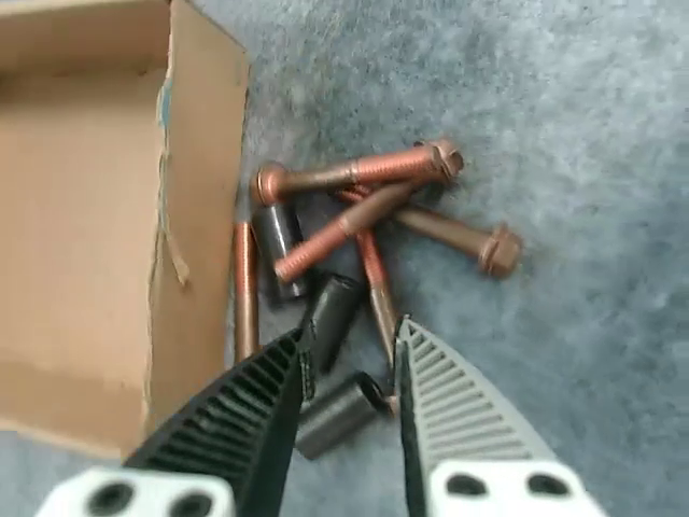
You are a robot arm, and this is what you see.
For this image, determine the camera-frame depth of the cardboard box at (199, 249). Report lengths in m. 0.18 m.
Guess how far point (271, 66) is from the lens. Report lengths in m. 0.20 m.
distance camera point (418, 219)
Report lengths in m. 0.17 m.
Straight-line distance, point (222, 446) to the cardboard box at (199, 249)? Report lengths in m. 0.11 m.
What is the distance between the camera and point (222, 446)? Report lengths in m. 0.09 m.
